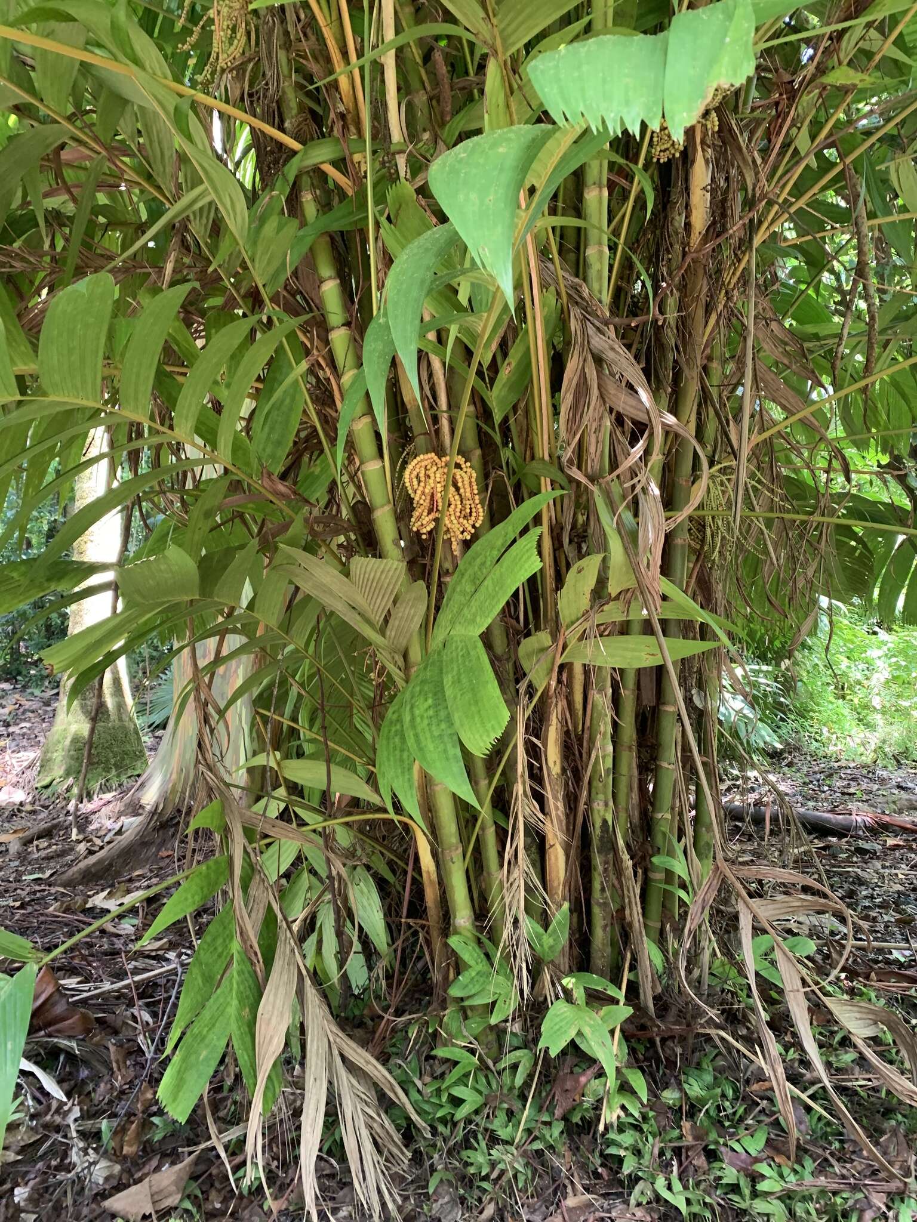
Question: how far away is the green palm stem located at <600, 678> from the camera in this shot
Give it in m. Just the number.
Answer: 1.93

